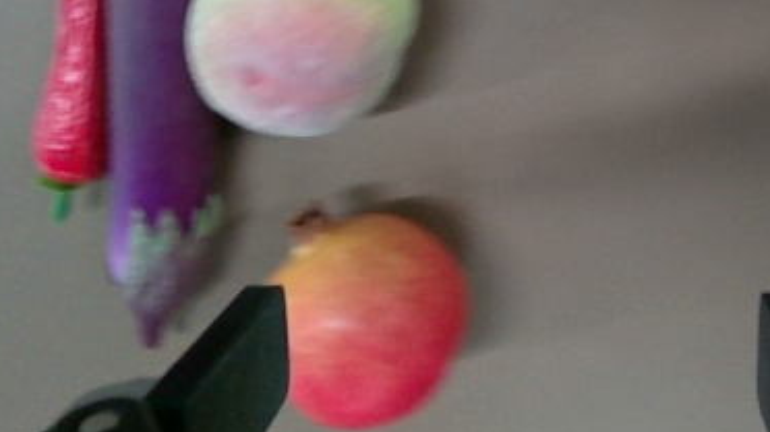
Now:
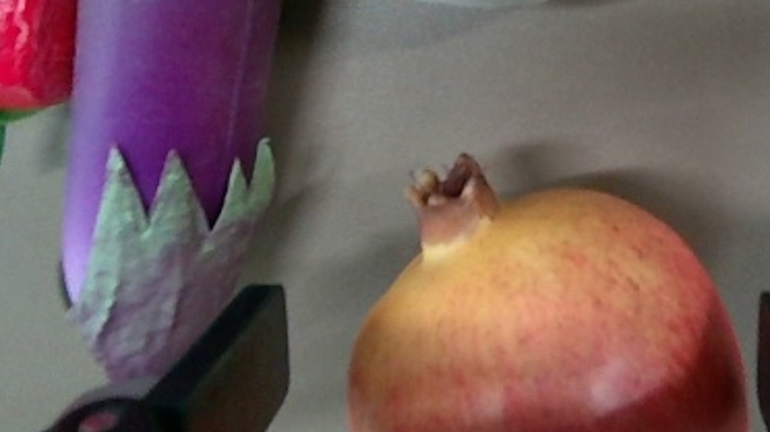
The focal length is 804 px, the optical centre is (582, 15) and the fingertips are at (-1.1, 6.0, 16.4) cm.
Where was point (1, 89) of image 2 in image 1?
[69, 175]
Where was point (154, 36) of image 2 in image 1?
[150, 152]
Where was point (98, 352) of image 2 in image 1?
[135, 308]
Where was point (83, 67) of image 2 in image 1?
[114, 166]
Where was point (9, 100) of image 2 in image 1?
[74, 180]
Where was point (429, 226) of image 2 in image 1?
[294, 238]
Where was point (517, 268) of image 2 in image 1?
[332, 260]
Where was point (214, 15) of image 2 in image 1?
[182, 138]
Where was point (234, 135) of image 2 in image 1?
[199, 194]
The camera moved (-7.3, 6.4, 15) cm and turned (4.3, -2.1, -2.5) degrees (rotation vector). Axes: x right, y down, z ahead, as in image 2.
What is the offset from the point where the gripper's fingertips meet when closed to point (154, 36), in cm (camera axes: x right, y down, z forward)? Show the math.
In image 1: (150, 152)
Lens distortion: small
Without the rotation = (150, 152) rotated by (-4.3, 2.1, 2.5) degrees = (174, 193)
Parallax in y = 193 − 36 = 157 px
Pixels from centre = 193 − 15 = 178 px
Depth = (focal length × move down − pixels from centre × move ahead) ÷ parallax = (804 × 6.4 − 178 × 15) ÷ 157 = (5145.6 − 2670) ÷ 157 = 2475.6 ÷ 157 = 15.8 cm
Right of the camera = (x − centre x) × depth ÷ focal length = (154 − 582) × 15.8 ÷ 804 = -8.4 cm
Down from the camera = (y − centre y) × depth ÷ focal length = (36 − 15) × 15.8 ÷ 804 = 0.4 cm
From the fingertips = (right, down, depth) − fingertips = (-8.4, 0.4, 15.8) − (-1.1, 6.0, 16.4) = (-7.3, -5.6, -0.6) cm
Between the fingers? no
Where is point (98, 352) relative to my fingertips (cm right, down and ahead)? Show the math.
In image 1: (135, 308)
Lens distortion: too large to triangulate
Estimated depth ≈ 16.9 cm
Right of the camera ≈ -10.3 cm
Down from the camera ≈ 7.2 cm
From the fingertips = (right, down, depth) − fingertips = (-10.3, 7.2, 16.9) − (-1.1, 6.0, 16.4) = (-9.2, 1.2, 0.5) cm
Between the fingers? no
